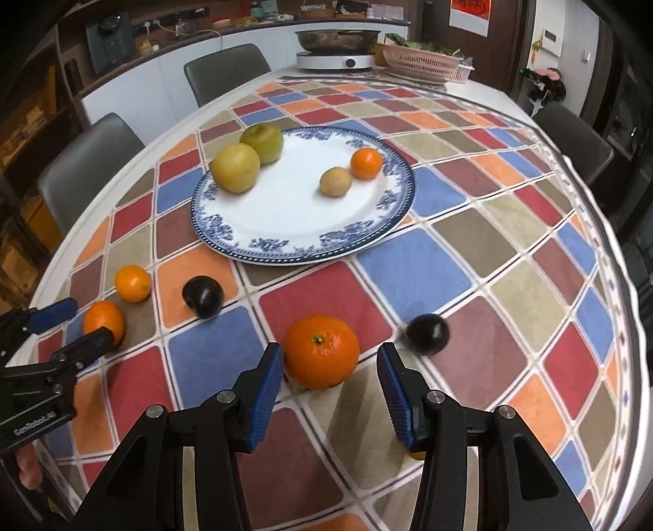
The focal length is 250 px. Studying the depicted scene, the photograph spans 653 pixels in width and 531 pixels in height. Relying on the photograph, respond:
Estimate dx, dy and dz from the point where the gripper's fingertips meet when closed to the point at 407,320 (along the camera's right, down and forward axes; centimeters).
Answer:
(4.9, -1.1, 2.8)

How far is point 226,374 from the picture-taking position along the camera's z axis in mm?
141

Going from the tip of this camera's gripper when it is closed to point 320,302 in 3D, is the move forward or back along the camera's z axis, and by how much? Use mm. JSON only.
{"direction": "forward", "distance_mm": 37}

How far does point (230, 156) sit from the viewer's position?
0.639 feet

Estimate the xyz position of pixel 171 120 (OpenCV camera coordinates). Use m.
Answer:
(-0.698, -0.705, 0.772)

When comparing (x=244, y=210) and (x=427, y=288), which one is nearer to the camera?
(x=427, y=288)

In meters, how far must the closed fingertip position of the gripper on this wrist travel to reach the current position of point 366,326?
0.035

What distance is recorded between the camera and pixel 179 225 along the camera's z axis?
8.45 inches

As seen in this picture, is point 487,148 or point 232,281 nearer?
point 232,281

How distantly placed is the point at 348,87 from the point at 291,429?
24.02 inches

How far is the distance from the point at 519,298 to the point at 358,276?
0.135m

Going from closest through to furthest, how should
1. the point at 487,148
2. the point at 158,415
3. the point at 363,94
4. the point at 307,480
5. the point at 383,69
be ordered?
1. the point at 158,415
2. the point at 307,480
3. the point at 487,148
4. the point at 363,94
5. the point at 383,69

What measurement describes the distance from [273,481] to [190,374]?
0.086m

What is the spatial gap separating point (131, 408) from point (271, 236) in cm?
17.5

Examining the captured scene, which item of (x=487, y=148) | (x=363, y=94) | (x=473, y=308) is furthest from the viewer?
(x=363, y=94)

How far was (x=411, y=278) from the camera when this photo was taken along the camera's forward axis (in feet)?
0.570

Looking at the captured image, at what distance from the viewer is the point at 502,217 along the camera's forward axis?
0.209 m

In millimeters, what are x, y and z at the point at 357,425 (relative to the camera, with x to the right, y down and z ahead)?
(15, 81, 124)

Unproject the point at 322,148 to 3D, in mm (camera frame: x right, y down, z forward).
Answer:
(-9, -154, 264)

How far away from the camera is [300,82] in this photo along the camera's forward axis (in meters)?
0.486

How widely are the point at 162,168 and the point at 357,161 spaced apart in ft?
0.962

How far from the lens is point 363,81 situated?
1.579ft

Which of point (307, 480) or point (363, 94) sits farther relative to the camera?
point (363, 94)

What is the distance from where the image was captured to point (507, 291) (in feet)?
0.540

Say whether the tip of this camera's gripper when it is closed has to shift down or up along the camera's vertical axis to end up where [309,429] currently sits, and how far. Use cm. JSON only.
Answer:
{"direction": "down", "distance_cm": 4.6}

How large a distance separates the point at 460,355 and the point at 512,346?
0.153ft

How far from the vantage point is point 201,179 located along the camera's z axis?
0.763 ft
